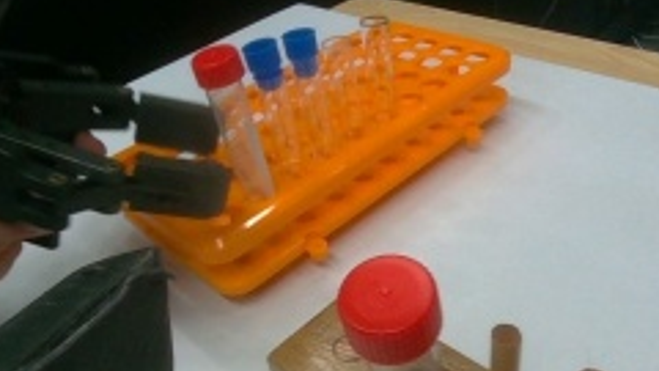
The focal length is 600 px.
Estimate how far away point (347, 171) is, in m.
0.317
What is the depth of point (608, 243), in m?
0.311
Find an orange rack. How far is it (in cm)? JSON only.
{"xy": [237, 248], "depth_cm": 28.1}
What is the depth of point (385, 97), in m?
0.355
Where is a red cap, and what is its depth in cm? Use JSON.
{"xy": [385, 303], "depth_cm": 11.8}
